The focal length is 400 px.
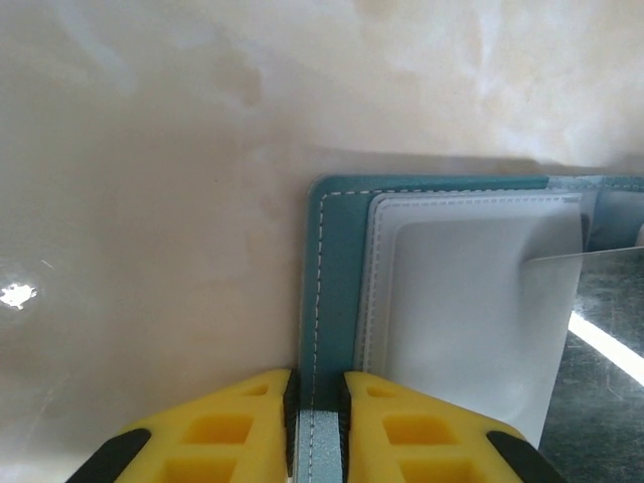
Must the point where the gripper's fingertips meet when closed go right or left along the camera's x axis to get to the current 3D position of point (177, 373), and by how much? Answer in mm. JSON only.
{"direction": "left", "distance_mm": 31}

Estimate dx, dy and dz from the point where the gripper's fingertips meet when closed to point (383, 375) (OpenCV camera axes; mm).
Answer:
(16, -3, 1)

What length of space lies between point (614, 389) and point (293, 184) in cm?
11.5

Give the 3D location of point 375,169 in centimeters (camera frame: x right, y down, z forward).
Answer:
(1.3, -1.6, 8.4)

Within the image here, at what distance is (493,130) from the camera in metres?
0.089

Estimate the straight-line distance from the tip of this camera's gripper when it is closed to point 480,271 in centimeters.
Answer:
4.8

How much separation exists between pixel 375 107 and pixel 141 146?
0.149 feet

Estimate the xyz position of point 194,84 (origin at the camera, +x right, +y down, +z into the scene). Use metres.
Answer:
(-0.021, -0.028, 0.069)

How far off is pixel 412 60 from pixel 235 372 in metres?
0.076

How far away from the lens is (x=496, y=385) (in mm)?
106

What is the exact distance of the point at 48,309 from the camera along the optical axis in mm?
74

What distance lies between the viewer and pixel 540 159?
95 mm

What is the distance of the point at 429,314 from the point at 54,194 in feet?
0.264

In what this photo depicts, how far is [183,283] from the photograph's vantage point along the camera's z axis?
0.261 ft

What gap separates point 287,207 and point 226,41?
0.105 ft

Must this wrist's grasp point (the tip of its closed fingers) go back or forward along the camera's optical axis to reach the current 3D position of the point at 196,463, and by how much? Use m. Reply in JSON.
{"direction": "back", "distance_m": 0.035}

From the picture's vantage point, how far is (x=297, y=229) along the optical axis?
0.083m

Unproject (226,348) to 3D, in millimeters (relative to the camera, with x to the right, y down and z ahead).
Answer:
(-19, 23, 87)

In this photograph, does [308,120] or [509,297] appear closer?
[308,120]

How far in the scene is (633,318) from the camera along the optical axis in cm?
11.0

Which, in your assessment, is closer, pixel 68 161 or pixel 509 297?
pixel 68 161

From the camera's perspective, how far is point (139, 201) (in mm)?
72

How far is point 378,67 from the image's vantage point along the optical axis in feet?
0.254

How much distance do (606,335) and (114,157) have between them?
131mm
